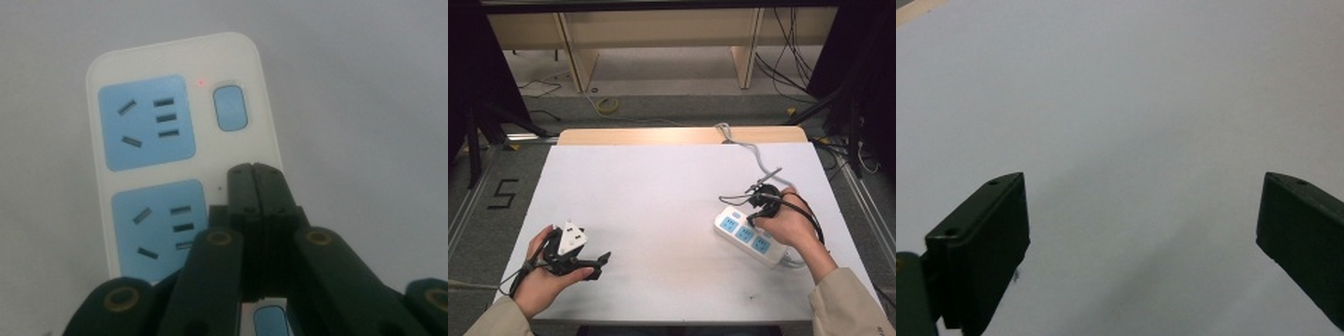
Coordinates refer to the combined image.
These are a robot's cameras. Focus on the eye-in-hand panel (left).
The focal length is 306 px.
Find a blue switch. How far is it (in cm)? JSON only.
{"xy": [230, 107], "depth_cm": 11.9}
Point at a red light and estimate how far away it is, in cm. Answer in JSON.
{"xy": [200, 83], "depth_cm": 12.1}
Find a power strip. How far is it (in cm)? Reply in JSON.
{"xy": [160, 126], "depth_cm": 11.7}
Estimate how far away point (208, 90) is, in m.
0.12
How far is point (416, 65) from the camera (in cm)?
15.3
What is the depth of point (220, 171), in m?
0.12
